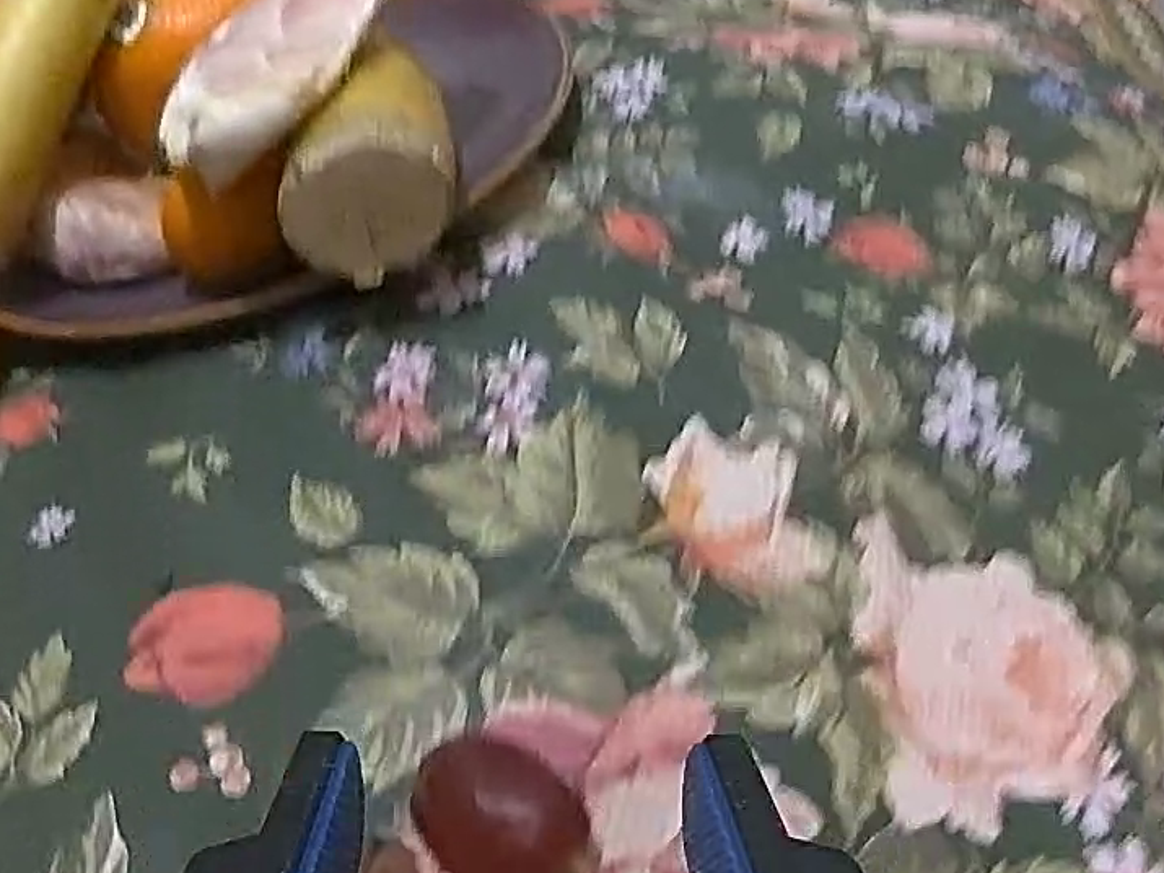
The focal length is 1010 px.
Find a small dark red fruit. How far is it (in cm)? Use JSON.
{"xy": [503, 826], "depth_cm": 12.9}
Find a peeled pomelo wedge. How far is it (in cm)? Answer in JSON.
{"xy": [285, 48], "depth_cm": 19.5}
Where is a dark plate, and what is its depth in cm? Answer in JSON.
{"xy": [494, 48], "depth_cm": 27.5}
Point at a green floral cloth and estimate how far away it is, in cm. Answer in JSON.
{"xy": [901, 407], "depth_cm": 19.3}
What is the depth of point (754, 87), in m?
0.269
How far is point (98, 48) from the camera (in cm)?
23.7
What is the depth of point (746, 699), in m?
0.154
